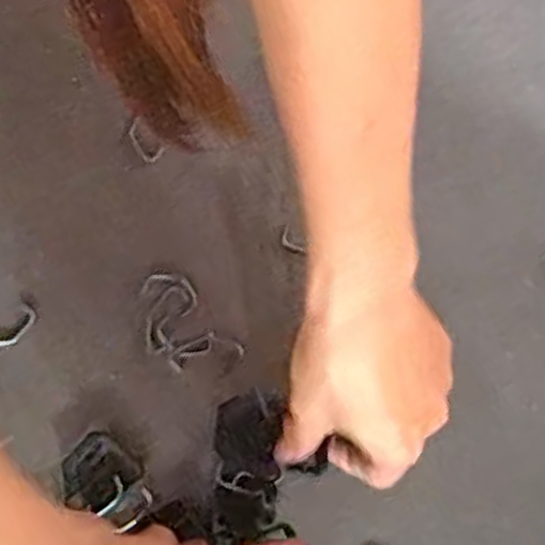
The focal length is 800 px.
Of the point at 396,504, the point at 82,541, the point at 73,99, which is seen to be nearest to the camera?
the point at 82,541

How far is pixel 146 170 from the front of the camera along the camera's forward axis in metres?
0.46

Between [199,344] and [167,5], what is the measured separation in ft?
0.58

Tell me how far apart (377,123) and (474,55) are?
7.26 inches

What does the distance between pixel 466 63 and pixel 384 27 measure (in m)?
0.18

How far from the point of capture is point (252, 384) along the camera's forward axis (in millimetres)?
429

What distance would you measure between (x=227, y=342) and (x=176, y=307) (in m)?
0.03

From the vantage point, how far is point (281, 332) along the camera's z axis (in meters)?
0.43

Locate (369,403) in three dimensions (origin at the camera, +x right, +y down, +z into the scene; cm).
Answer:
(4.1, 5.5, 33.7)

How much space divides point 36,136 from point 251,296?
0.16 meters

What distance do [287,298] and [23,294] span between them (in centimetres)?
14.2

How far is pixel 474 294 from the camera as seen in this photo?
0.43 meters

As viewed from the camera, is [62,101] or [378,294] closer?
[378,294]

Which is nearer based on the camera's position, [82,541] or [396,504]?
[82,541]

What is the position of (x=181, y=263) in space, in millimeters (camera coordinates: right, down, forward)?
(-48, -5, 448)

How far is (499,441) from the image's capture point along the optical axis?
0.41m

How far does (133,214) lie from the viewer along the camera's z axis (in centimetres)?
45.8

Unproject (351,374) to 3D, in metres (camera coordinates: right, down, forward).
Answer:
(0.033, 0.042, 0.331)

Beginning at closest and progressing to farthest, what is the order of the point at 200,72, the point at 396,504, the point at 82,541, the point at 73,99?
the point at 82,541 → the point at 200,72 → the point at 396,504 → the point at 73,99

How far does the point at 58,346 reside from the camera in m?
0.45

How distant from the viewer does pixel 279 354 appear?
1.410 feet

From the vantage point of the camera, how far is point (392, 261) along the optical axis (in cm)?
31.6
